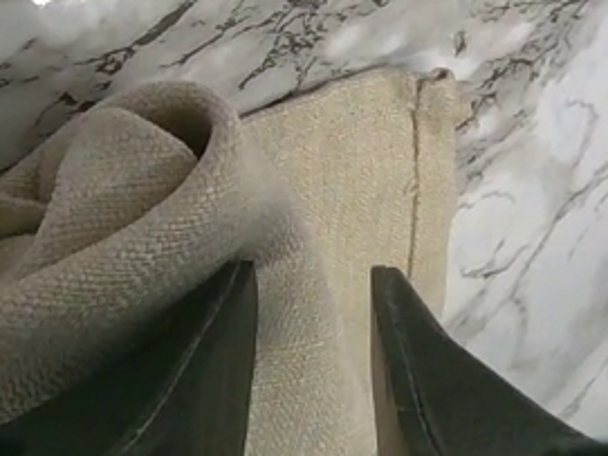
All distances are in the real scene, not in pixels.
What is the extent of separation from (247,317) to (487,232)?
5.24 inches

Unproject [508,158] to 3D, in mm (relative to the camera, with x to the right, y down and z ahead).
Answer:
(58, -20, 248)

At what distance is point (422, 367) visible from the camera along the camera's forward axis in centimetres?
9.7

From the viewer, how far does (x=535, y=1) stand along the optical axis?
22.3 cm

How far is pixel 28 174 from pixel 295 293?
5.0 cm

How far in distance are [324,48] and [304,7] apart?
1.1cm

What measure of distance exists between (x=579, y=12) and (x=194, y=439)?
0.622ft

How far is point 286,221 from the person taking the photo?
6.04 inches

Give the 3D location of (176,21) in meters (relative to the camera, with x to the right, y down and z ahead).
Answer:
(-0.022, -0.035, 0.149)

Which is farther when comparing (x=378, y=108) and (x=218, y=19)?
(x=378, y=108)

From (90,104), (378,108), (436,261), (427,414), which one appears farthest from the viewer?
(436,261)

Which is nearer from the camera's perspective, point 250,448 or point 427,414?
point 427,414

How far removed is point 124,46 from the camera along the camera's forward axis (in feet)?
0.47

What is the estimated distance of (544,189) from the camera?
0.894 ft

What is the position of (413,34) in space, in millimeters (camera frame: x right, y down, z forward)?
(25, -43, 195)

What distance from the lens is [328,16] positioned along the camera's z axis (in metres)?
0.17

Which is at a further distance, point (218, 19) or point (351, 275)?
point (351, 275)

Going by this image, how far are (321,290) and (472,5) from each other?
3.33 inches

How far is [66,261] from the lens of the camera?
124 mm

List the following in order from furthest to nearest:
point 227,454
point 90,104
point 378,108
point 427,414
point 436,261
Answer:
point 436,261 > point 378,108 > point 90,104 > point 227,454 > point 427,414

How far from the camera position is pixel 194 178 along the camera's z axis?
133 millimetres

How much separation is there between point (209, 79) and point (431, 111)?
0.07m

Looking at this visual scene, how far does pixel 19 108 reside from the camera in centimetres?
13.7
